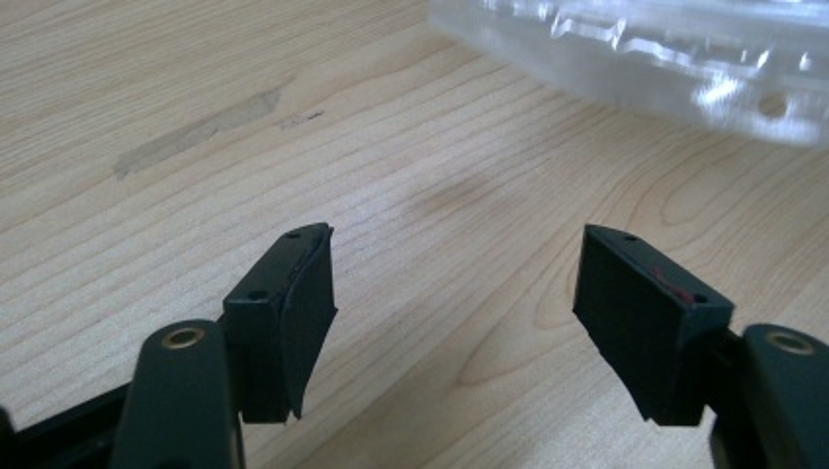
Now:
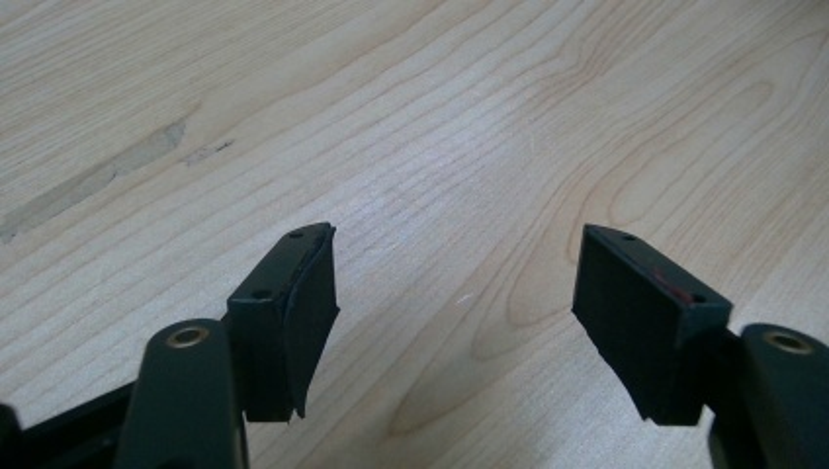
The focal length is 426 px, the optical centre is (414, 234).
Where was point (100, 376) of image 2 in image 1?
[199, 304]
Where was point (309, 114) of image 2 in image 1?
[393, 96]
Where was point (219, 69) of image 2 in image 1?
[312, 48]
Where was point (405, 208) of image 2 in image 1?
[477, 187]
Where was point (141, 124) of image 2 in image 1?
[241, 88]
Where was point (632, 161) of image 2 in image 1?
[685, 168]
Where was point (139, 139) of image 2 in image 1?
[239, 101]
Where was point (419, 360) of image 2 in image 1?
[486, 322]
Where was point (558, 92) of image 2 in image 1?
[619, 101]
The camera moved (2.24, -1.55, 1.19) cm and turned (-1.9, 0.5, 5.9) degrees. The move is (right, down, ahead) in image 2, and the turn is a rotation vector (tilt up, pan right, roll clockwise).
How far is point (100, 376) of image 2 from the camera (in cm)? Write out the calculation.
In image 1: (199, 304)
Lens distortion: small
With the camera's turn undone = (199, 304) rotated by (1.9, -0.5, -5.9) degrees = (203, 312)
Shift in x = 203 − 100 = 103 px
Pixels from centre = 203 − 414 = -211 px
Depth = (focal length × move right − pixels from centre × move ahead) / shift = (426 × 2.24 − (-211) × 1.19) / 103 = (954.24 − (-251.09)) / 103 = 1205.33 / 103 = 11.7 cm
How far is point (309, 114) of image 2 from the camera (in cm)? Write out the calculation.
In image 1: (393, 96)
Lens distortion: small
With the camera's turn undone = (393, 96) rotated by (1.9, -0.5, -5.9) degrees = (374, 83)
Shift in x = 374 − 309 = 65 px
Pixels from centre = 374 − 414 = -40 px
Depth = (focal length × move right − pixels from centre × move ahead) / shift = (426 × 2.24 − (-40) × 1.19) / 65 = (954.24 − (-47.6)) / 65 = 1001.84 / 65 = 15.4 cm
